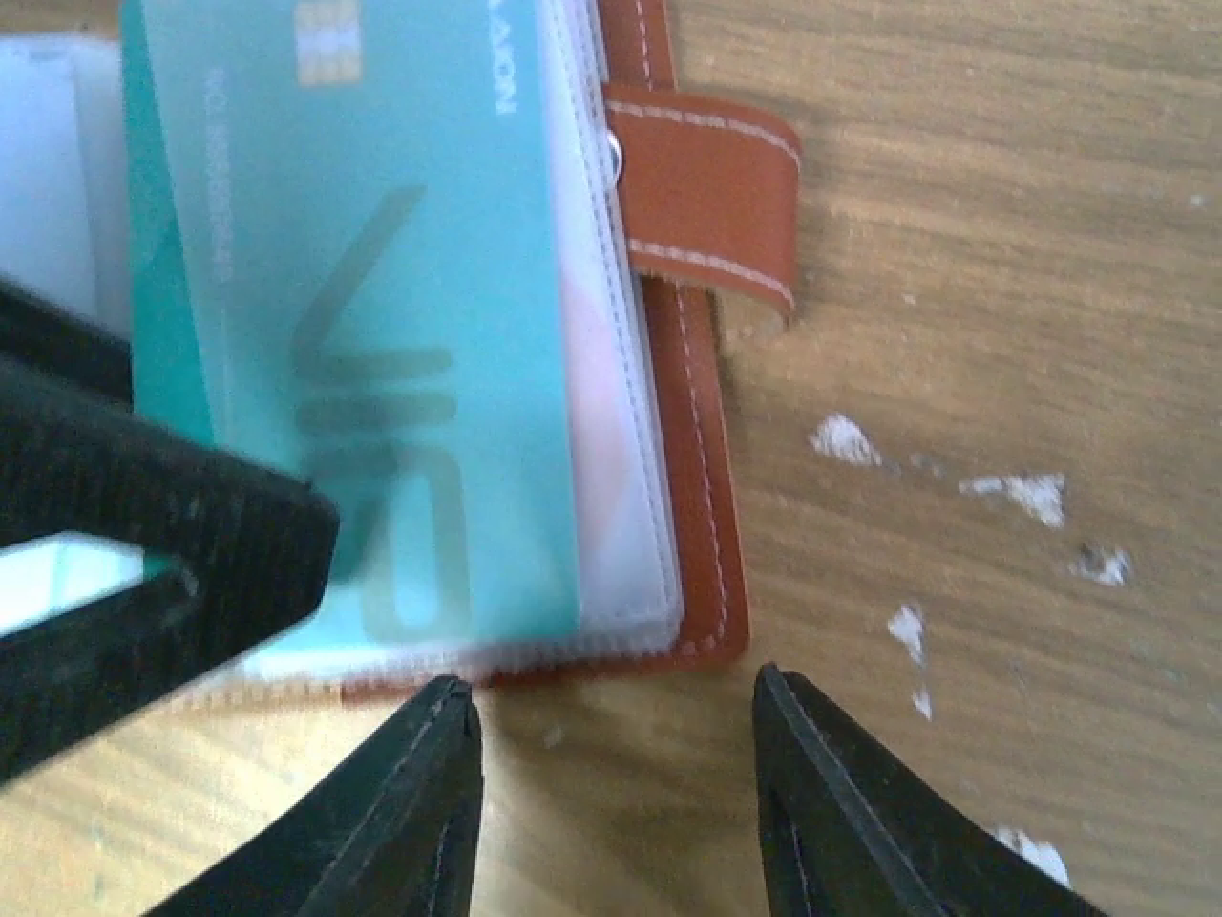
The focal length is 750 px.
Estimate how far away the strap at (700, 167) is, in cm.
9.3
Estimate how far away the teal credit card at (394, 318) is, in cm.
9.5
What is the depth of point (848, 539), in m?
0.098
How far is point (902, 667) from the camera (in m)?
0.097
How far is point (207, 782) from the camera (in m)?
0.109
